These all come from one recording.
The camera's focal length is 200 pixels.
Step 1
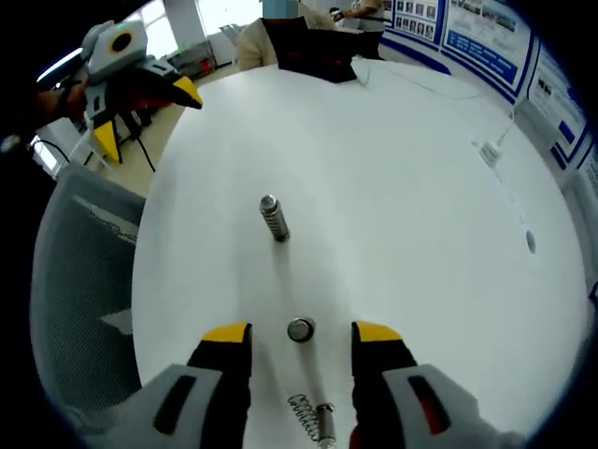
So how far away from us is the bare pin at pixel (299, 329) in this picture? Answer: 10.1 centimeters
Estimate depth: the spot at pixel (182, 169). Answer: 25.3 centimeters
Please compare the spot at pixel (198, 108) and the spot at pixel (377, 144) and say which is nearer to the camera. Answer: the spot at pixel (198, 108)
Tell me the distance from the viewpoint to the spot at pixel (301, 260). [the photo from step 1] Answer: 17.9 centimeters
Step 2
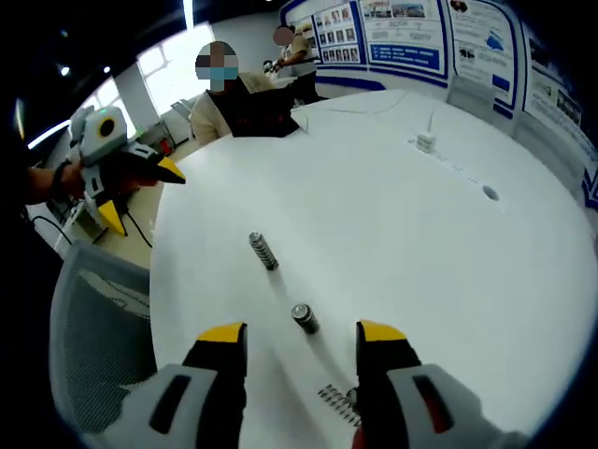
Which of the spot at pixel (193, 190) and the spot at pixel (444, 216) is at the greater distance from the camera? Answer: the spot at pixel (193, 190)
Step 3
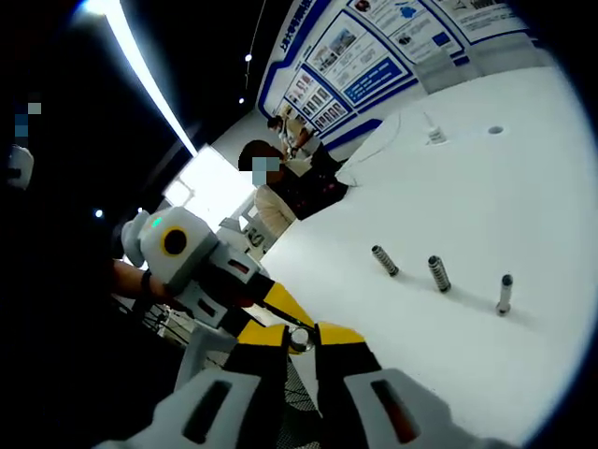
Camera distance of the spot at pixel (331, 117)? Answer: 291.0 centimeters
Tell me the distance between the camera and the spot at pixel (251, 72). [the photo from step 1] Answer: 42.9 centimeters
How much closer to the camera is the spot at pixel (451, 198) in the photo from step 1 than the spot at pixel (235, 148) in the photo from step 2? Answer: 30.5 centimeters
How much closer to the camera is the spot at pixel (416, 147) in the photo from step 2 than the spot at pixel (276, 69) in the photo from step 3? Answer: 220.0 centimeters
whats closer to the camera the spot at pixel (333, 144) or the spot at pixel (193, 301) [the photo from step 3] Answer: the spot at pixel (193, 301)
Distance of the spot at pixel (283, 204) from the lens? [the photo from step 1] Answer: 20.7 centimeters
